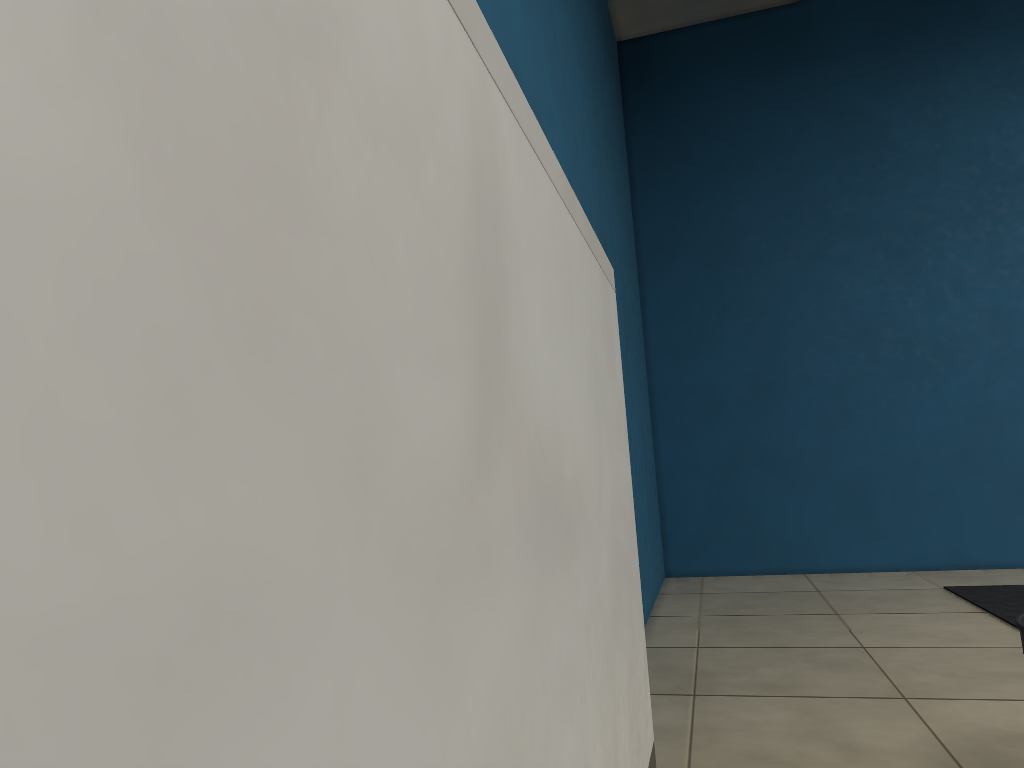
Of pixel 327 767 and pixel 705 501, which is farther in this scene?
pixel 705 501

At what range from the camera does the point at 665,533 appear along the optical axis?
12.668 ft

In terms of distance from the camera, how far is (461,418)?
0.46 metres

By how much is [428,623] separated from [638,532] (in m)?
2.51

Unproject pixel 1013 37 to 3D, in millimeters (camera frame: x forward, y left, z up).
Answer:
(3654, -2567, 1773)

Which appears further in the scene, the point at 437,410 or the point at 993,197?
the point at 993,197

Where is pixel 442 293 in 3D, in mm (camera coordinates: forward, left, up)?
(449, 44, 57)

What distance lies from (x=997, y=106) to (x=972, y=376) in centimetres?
139.4

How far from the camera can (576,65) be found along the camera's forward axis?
235.1 centimetres

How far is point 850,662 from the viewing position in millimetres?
2069

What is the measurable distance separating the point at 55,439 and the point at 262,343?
0.304 ft

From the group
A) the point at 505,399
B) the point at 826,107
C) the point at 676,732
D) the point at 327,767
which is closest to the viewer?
the point at 327,767

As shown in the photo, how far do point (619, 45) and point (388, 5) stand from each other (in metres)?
4.27

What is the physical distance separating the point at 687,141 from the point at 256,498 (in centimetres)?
420.2

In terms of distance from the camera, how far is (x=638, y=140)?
4129 millimetres

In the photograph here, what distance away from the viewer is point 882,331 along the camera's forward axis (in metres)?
3.68

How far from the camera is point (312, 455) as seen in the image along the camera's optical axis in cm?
28.4

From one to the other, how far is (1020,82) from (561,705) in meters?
4.31

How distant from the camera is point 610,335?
1.28 metres

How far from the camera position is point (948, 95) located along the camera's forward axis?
3709 millimetres

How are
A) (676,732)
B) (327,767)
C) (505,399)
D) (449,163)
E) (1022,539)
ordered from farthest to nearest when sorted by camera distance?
1. (1022,539)
2. (676,732)
3. (505,399)
4. (449,163)
5. (327,767)

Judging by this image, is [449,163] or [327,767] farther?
[449,163]

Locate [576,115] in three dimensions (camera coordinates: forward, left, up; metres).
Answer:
(2.233, -0.202, 0.840)
